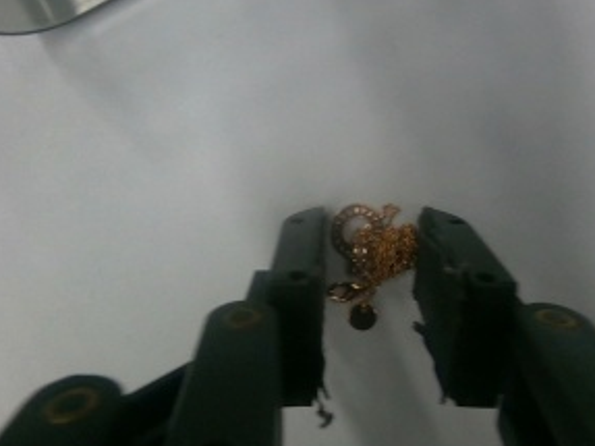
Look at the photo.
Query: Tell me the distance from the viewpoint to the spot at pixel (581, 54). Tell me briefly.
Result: The spot at pixel (581, 54) sits about 10.0 centimeters away.
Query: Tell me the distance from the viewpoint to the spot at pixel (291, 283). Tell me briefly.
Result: The spot at pixel (291, 283) sits about 7.0 centimeters away.
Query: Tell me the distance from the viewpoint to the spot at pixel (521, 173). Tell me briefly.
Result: The spot at pixel (521, 173) sits about 10.5 centimeters away.
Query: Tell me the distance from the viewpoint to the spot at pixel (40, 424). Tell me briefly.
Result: The spot at pixel (40, 424) sits about 5.3 centimeters away.
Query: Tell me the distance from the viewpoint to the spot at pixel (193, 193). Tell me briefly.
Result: The spot at pixel (193, 193) sits about 10.9 centimeters away.
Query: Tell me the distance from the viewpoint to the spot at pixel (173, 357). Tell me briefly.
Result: The spot at pixel (173, 357) sits about 11.7 centimeters away.
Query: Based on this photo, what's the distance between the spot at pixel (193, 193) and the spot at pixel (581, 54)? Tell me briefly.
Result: That's roughly 9.6 centimeters.
